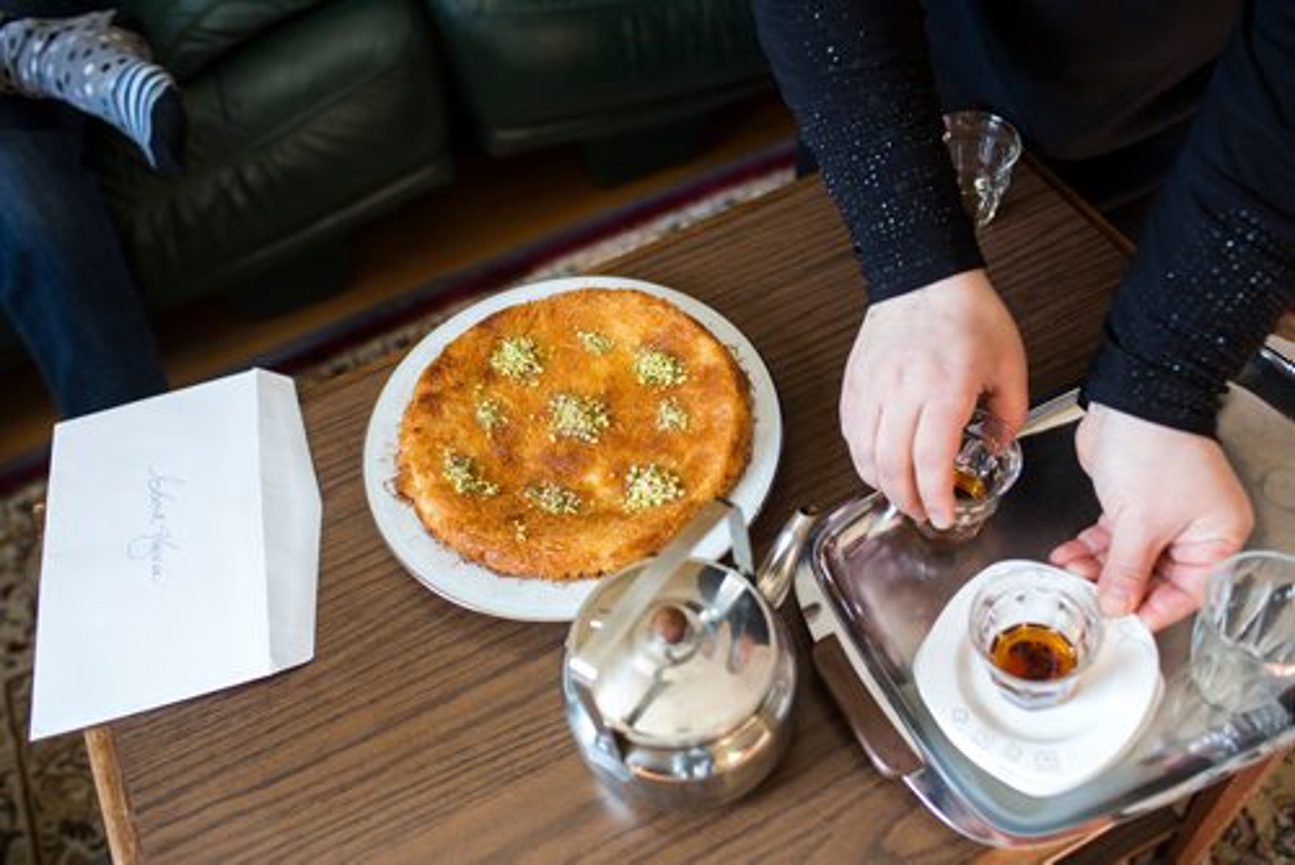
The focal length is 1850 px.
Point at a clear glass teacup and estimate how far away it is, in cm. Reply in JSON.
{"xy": [1037, 633], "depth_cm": 107.0}
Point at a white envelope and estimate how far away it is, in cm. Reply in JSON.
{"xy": [174, 552], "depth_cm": 119.6}
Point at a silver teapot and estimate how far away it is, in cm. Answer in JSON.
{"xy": [682, 674], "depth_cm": 99.1}
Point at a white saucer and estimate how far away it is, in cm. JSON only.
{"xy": [1050, 729], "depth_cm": 103.5}
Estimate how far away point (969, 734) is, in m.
1.04
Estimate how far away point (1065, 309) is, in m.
1.27
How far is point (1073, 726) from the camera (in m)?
1.03
